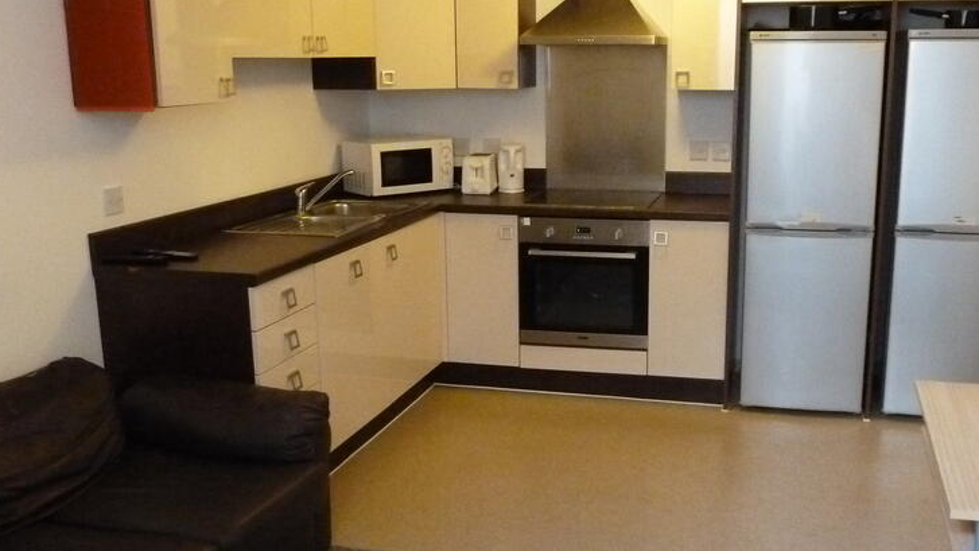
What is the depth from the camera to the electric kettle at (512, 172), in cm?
500.2
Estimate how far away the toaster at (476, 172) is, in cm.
497.9
